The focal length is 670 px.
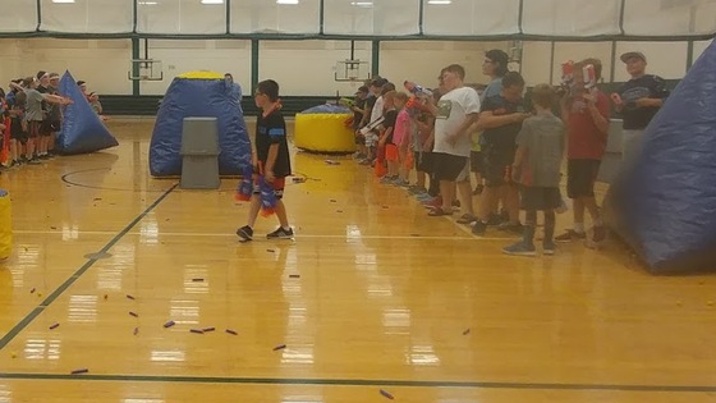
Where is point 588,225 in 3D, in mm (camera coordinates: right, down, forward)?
(2110, 204, 6704)

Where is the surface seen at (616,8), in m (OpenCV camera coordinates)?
(4.53, -3.47, 12.50)

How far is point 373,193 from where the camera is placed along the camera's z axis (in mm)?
8546

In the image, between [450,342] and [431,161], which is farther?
[431,161]

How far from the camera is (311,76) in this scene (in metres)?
26.6

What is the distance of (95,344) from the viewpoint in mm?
3172

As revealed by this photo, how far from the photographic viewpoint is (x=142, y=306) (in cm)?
379

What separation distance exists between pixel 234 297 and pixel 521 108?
3015 mm

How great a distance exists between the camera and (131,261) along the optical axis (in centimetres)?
474

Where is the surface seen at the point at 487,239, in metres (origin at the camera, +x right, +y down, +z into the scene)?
(1.08, 0.31, 6.00)

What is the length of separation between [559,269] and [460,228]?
1.50m

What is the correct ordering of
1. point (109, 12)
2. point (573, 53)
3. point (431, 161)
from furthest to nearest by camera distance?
point (573, 53)
point (109, 12)
point (431, 161)

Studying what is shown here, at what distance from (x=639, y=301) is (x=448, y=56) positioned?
23453 millimetres

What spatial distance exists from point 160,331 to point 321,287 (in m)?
1.25

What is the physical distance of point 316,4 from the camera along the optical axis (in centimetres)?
1252

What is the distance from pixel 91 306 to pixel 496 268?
9.31ft

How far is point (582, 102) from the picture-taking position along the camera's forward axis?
561 centimetres

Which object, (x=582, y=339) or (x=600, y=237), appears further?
(x=600, y=237)

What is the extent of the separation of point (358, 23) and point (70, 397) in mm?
10809

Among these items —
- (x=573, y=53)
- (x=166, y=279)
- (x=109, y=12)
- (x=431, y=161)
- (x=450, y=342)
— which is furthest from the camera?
(x=573, y=53)

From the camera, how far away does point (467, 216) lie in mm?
6749

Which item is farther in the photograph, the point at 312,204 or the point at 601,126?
the point at 312,204

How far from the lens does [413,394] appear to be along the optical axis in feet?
9.50
